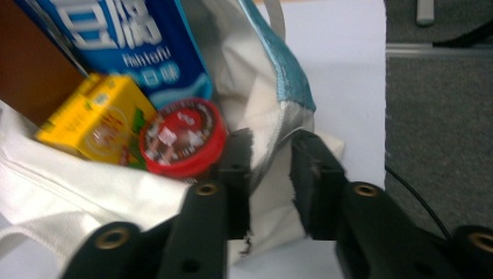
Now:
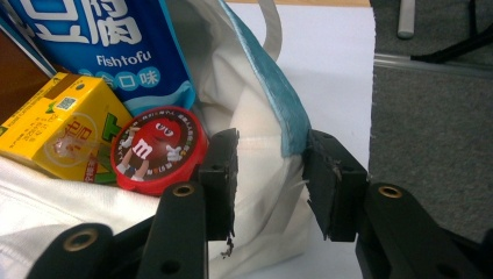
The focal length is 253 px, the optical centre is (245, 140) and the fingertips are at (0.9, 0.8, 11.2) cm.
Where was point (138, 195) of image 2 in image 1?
[165, 179]
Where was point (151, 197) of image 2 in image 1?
[177, 180]
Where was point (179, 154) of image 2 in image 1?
[201, 139]
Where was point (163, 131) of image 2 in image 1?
[185, 121]
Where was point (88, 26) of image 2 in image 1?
[116, 31]
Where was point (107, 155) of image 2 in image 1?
[136, 145]
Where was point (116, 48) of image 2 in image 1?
[141, 49]
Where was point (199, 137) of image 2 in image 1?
[217, 124]
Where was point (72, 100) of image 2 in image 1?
[105, 96]
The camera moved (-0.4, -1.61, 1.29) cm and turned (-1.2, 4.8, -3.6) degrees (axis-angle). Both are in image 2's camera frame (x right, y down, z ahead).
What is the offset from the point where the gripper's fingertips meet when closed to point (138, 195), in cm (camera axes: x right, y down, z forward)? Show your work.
Match in image 1: (165, 179)
Lens distortion: small
Without the rotation = (165, 179) rotated by (1.2, -4.8, 3.6) degrees = (139, 169)
Shift in y = 169 − 195 = -26 px
Pixels from centre = 169 − 140 = 29 px
Depth = (focal length × move down − pixels from centre × move ahead) / shift = (253 × (-1.61) − 29 × 1.29) / (-26) = (-407.33 − 37.41) / (-26) = -444.74 / (-26) = 17.1 cm
Right of the camera = (x − centre x) × depth / focal length = (138 − 245) × 17.1 / 253 = -7.2 cm
Down from the camera = (y − centre y) × depth / focal length = (195 − 140) × 17.1 / 253 = 3.7 cm
Offset = (right, down, depth) − fingertips = (-7.2, 3.7, 17.1) − (0.9, 0.8, 11.2) = (-8.1, 2.9, 5.9) cm
Between the fingers? no
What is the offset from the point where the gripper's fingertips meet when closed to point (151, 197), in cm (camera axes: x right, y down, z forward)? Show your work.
Match in image 1: (177, 180)
Lens distortion: small
Without the rotation = (177, 180) rotated by (1.2, -4.8, 3.6) degrees = (152, 170)
Shift in y = 170 − 197 = -27 px
Pixels from centre = 170 − 140 = 30 px
Depth = (focal length × move down − pixels from centre × move ahead) / shift = (253 × (-1.61) − 30 × 1.29) / (-27) = (-407.33 − 38.7) / (-27) = -446.03 / (-27) = 16.5 cm
Right of the camera = (x − centre x) × depth / focal length = (151 − 245) × 16.5 / 253 = -6.1 cm
Down from the camera = (y − centre y) × depth / focal length = (197 − 140) × 16.5 / 253 = 3.7 cm
Offset = (right, down, depth) − fingertips = (-6.1, 3.7, 16.5) − (0.9, 0.8, 11.2) = (-7.0, 2.9, 5.3) cm
Between the fingers? no
